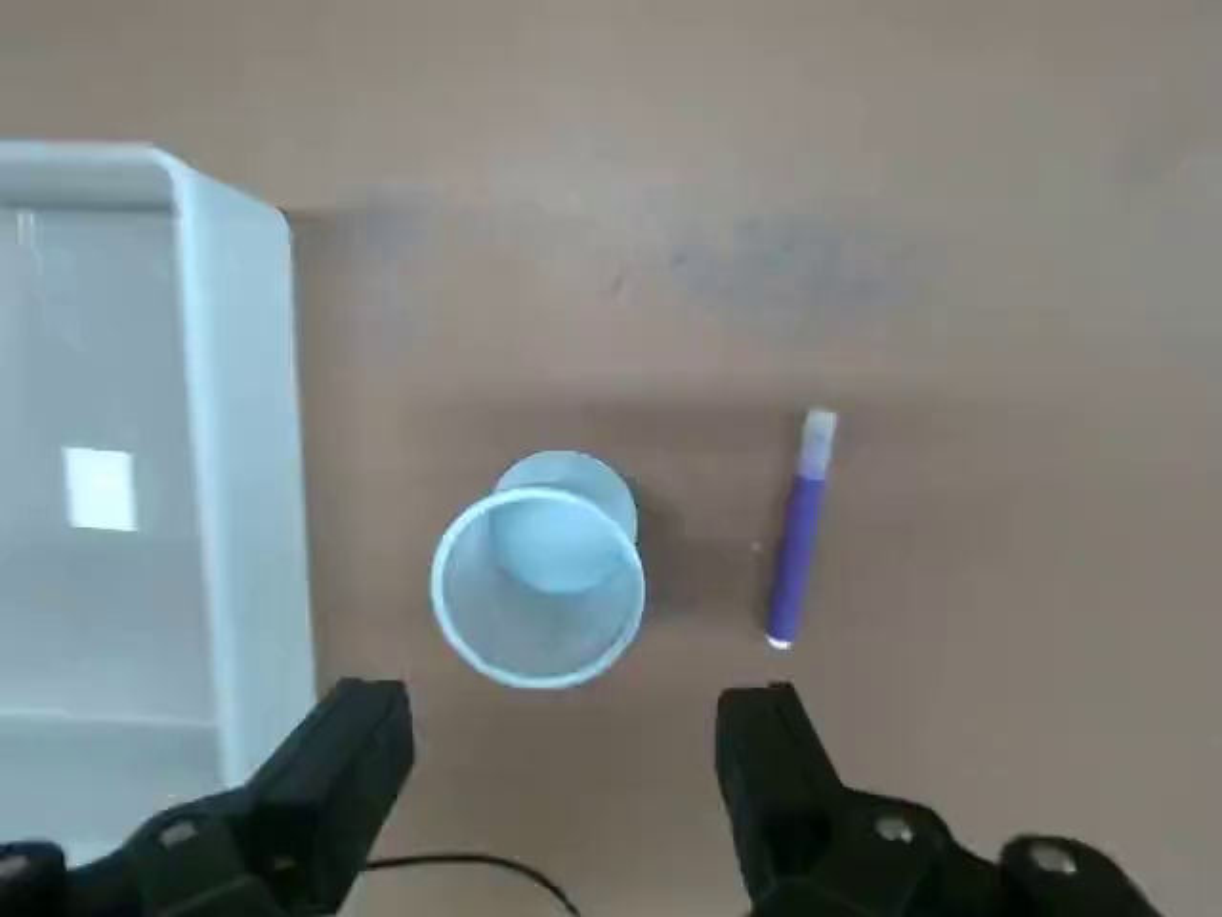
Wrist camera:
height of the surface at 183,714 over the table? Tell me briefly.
Relative to the table, the height of the surface at 183,714 is 0.000 m.
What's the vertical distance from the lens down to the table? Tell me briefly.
The lens's height over the table is 0.386 m.
